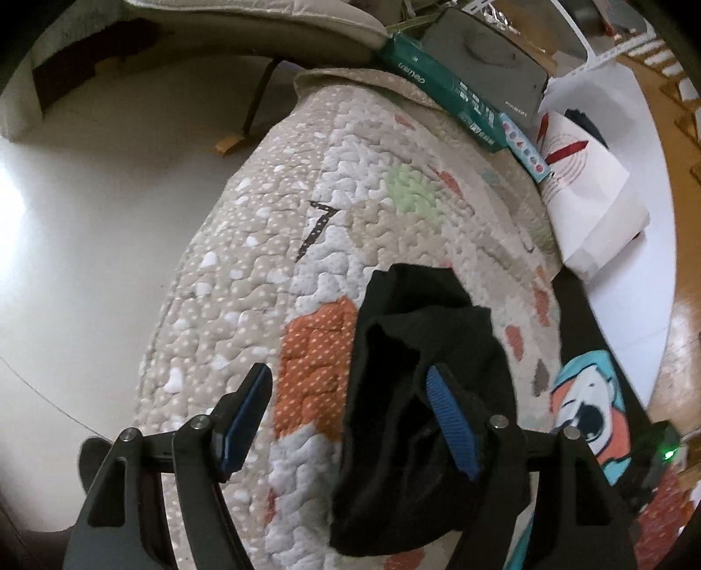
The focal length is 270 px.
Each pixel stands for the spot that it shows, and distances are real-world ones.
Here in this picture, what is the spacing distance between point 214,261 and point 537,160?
30.08 inches

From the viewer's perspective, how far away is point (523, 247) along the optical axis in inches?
19.24

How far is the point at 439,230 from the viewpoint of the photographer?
0.295m

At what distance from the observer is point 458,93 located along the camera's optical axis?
1.261 feet

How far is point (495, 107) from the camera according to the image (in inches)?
19.62

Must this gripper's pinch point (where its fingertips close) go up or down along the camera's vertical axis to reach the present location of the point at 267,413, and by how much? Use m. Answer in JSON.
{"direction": "down", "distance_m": 0.033}

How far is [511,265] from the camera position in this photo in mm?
392

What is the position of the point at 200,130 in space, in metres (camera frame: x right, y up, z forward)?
(-0.409, 0.456, 0.557)

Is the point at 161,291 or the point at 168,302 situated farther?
the point at 161,291

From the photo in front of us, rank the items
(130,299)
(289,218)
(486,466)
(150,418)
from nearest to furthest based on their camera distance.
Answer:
1. (486,466)
2. (150,418)
3. (289,218)
4. (130,299)

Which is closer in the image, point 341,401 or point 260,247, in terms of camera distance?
point 341,401

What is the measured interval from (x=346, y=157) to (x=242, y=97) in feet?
2.570

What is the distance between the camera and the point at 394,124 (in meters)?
0.332

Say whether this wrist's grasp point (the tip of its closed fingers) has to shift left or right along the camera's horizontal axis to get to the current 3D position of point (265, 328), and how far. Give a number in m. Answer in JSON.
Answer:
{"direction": "left", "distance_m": 0.052}

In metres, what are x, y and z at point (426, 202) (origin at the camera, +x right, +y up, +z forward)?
(0.091, 0.110, 0.297)

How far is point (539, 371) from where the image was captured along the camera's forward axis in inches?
14.77

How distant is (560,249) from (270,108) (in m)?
0.944

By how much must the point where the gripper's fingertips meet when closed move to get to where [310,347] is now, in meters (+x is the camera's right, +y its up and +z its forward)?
(-0.024, 0.002, 0.037)

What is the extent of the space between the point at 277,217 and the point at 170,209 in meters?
0.430

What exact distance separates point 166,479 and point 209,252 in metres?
0.165

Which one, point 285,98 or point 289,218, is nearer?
point 289,218

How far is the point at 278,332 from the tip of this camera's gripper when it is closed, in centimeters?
5.7

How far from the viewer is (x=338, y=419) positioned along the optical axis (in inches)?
6.13

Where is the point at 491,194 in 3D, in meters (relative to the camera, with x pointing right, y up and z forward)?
(0.297, 0.211, 0.479)

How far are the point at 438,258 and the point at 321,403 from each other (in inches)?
7.49

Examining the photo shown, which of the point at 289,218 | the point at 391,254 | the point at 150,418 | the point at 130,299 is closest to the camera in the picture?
the point at 150,418

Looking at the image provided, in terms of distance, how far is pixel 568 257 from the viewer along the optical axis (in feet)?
1.740
